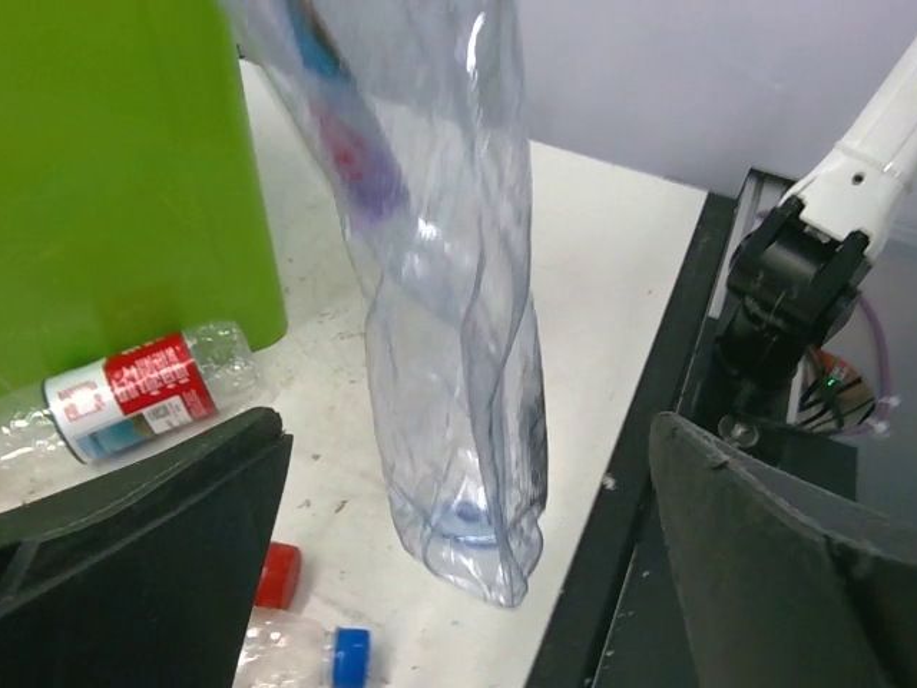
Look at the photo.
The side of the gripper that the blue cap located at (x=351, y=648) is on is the left.
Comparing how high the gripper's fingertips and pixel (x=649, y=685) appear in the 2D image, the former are higher.
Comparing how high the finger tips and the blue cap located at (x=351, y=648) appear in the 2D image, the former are higher.
